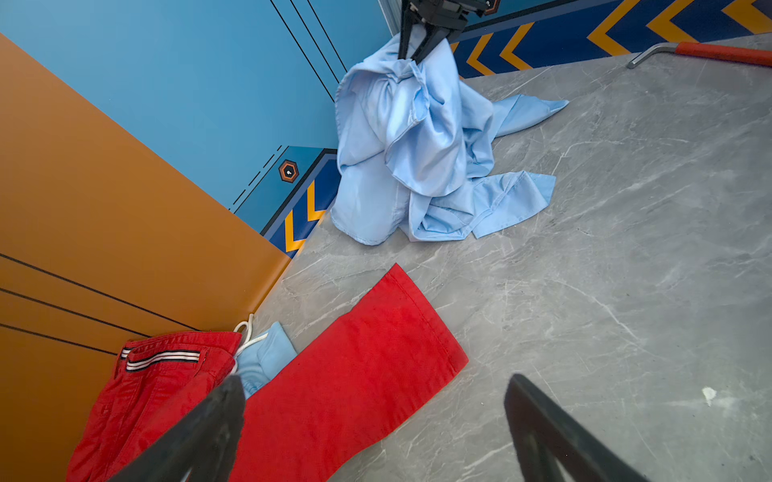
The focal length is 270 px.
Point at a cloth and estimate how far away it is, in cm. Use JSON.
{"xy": [387, 355], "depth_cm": 36.7}
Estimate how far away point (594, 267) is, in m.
0.311
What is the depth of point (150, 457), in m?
0.061
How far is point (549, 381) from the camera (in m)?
0.277
